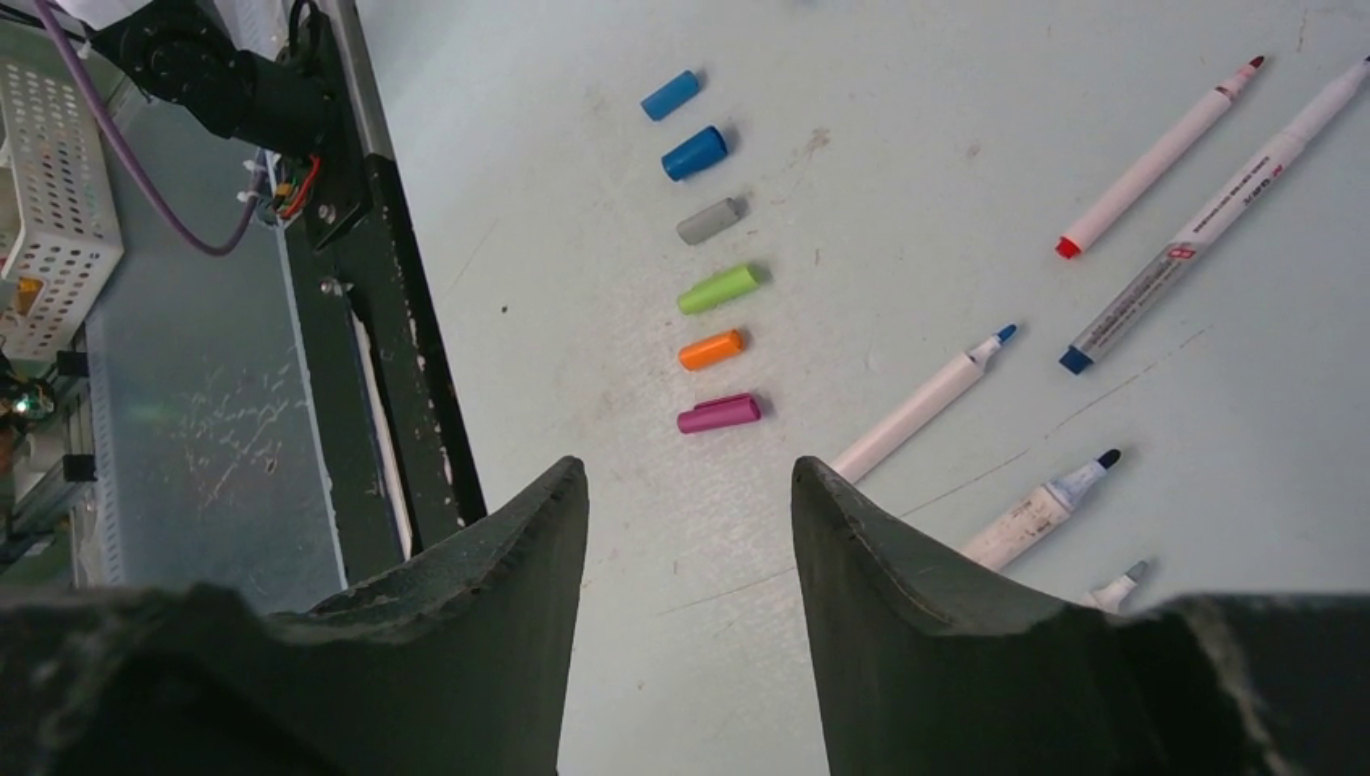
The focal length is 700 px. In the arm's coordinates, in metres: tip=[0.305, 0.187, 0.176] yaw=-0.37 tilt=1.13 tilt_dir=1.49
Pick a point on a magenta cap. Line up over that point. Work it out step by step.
Magenta cap: at (734, 411)
Where the gripper would land: (899, 485)
Gap right in the image ≈ -0.072 m
Gap up in the image ≈ 0.035 m
Image right, in the arm's axes = (cos(yaw), sin(yaw)) = (cos(-0.37), sin(-0.37)) = (0.932, -0.362)
Image up, in the arm's axes = (-sin(yaw), cos(yaw)) = (0.362, 0.932)
Move = gap right × image right + gap up × image up = -0.072 × (0.932, -0.362) + 0.035 × (0.362, 0.932) = (-0.054, 0.059) m
Goal = tip + move = (0.305, 0.187) + (-0.054, 0.059) = (0.251, 0.246) m
Length of the move = √((-0.054)² + 0.059²) = 0.080 m
Lined up already (within 0.02 m)? 0.080 ≥ 0.02, so no
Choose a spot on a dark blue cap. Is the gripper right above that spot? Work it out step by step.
Dark blue cap: at (701, 152)
Where the gripper would land: (899, 485)
Gap right in the image ≈ -0.083 m
Gap up in the image ≈ 0.165 m
Image right, in the arm's axes = (cos(yaw), sin(yaw)) = (cos(-0.37), sin(-0.37)) = (0.932, -0.362)
Image up, in the arm's axes = (-sin(yaw), cos(yaw)) = (0.362, 0.932)
Move = gap right × image right + gap up × image up = -0.083 × (0.932, -0.362) + 0.165 × (0.362, 0.932) = (-0.018, 0.184) m
Goal = tip + move = (0.305, 0.187) + (-0.018, 0.184) = (0.287, 0.371) m
Length of the move = √((-0.018)² + 0.184²) = 0.185 m
Lined up (within 0.02 m)? 0.185 ≥ 0.02, so no
